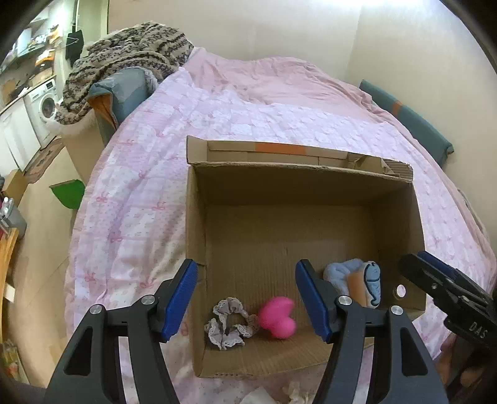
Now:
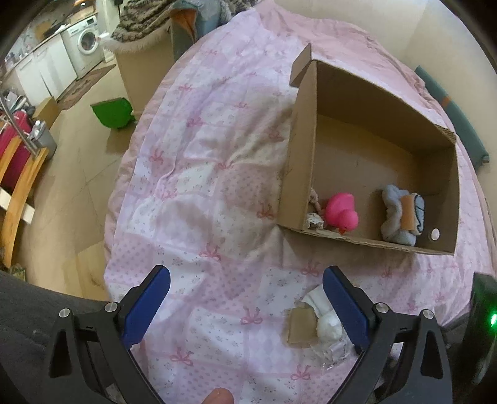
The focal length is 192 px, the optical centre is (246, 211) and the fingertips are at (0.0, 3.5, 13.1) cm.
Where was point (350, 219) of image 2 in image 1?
[286, 328]
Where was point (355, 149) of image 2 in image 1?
[283, 234]
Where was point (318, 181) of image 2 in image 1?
[244, 285]
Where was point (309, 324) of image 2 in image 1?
out of view
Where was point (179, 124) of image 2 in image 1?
[101, 244]
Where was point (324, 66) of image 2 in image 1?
[205, 168]
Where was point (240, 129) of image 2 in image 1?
[157, 239]
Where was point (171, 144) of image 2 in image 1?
[98, 265]
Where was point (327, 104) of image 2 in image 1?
[233, 197]
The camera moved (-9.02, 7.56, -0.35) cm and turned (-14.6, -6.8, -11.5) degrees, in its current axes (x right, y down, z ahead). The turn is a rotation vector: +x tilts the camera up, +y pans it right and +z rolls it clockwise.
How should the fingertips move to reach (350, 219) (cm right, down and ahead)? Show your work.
Match in image 1: (286, 328)
Lens distortion: too large to triangulate
Estimated depth ≈ 20.8 cm
Right of the camera ≈ 12.7 cm
Down from the camera ≈ 1.0 cm
From the fingertips = (right, down, depth) - fingertips = (12.7, 1.0, 20.8) - (0.0, 3.5, 13.1) = (12.7, -2.5, 7.7) cm
Between the fingers? no
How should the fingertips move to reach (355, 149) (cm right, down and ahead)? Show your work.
Match in image 1: (283, 234)
Lens distortion: too large to triangulate
Estimated depth ≈ 24.9 cm
Right of the camera ≈ 16.8 cm
Down from the camera ≈ -9.5 cm
From the fingertips = (right, down, depth) - fingertips = (16.8, -9.5, 24.9) - (0.0, 3.5, 13.1) = (16.8, -13.0, 11.8) cm
Between the fingers? no
